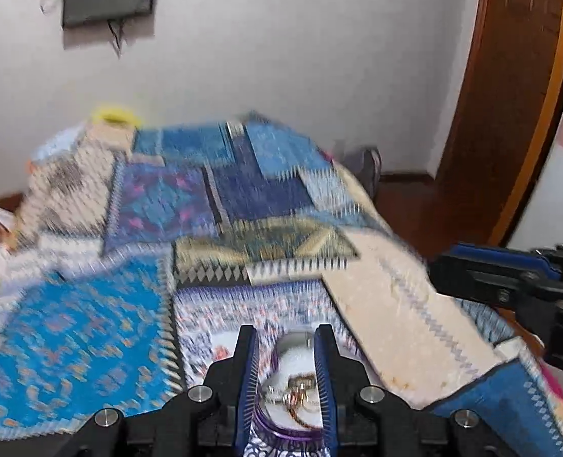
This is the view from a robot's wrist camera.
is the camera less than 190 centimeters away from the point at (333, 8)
yes

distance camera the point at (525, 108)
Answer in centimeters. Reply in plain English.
Along the camera's viewing axis, the point at (525, 108) is 127.7 centimeters out.

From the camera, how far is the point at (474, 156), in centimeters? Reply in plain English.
In camera coordinates, the point at (474, 156) has a depth of 173.1 centimeters.

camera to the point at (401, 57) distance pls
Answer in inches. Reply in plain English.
The distance from the camera to the point at (401, 57) is 62.0 inches.

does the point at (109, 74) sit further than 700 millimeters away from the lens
yes

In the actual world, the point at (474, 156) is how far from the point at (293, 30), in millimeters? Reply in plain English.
The Euclidean distance from the point at (474, 156) to the point at (293, 30) measures 1354 millimeters.

